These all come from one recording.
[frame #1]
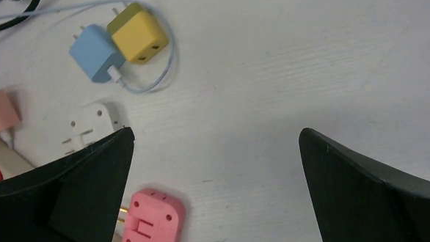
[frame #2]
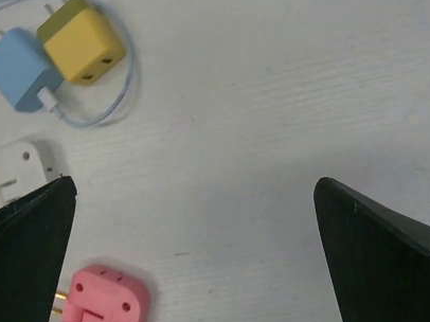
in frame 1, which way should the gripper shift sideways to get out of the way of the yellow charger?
Right.
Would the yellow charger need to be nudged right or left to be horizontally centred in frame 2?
Right.
